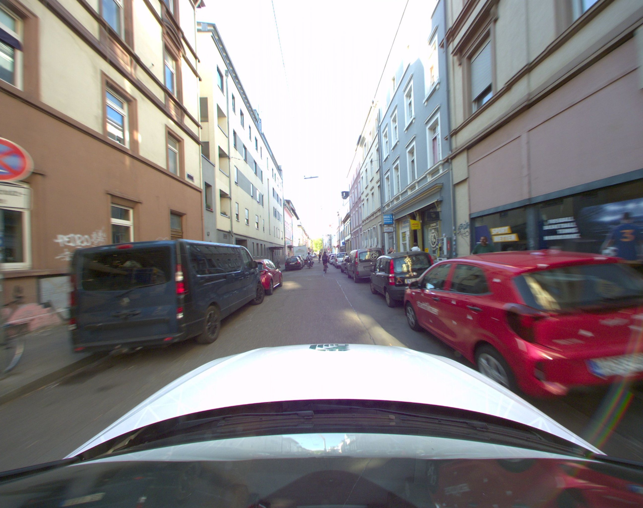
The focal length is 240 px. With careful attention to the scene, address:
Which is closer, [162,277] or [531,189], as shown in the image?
[162,277]

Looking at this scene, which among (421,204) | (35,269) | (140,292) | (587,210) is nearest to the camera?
(140,292)

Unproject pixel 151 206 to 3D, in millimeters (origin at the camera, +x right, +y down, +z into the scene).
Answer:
(-6593, -1713, 9111)

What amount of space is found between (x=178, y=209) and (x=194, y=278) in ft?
27.8

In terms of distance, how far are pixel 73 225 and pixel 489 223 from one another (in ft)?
40.9

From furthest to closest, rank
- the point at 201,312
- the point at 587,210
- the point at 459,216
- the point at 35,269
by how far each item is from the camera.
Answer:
the point at 459,216, the point at 35,269, the point at 587,210, the point at 201,312

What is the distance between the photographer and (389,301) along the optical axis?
23.0 ft

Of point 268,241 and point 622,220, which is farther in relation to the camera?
point 268,241

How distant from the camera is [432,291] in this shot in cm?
383

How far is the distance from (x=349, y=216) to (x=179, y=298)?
3942cm

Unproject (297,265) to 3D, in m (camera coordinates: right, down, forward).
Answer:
(-2.98, 1.34, 25.54)

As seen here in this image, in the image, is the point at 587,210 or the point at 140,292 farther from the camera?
the point at 587,210

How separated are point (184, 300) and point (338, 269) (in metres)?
20.2

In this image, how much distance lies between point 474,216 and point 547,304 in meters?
7.08

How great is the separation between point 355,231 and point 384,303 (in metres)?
29.3

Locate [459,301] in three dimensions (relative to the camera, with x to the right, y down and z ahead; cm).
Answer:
(170, 62, 306)

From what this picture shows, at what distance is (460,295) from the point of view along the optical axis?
3110mm

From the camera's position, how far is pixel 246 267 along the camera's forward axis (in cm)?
689

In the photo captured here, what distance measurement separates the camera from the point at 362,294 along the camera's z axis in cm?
911

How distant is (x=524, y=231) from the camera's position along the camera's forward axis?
6448 mm

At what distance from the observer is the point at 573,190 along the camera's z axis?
5.09 meters

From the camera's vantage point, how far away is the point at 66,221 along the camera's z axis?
5.99 m

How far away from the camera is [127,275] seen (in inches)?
167
